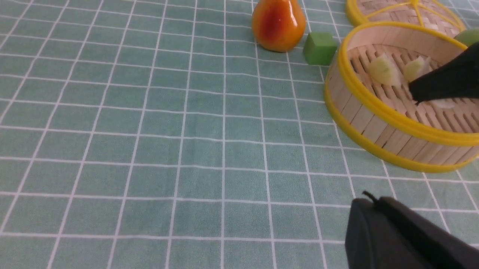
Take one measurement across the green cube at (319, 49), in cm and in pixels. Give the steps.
Real size ≈ 4.6 cm
Edge pixels: (319, 64), (321, 32)
Size in the image = √((321 - 319)² + (64 - 32)²) = 32 px
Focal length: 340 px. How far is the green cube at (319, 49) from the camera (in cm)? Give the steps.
Distance = focal length × real size / size in the image = 340 × 4.6 / 32 = 48.9 cm
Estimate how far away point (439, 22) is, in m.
0.587
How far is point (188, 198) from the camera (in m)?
0.342
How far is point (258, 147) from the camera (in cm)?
39.6
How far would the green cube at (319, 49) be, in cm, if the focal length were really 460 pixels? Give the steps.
Distance = focal length × real size / size in the image = 460 × 4.6 / 32 = 66.1 cm
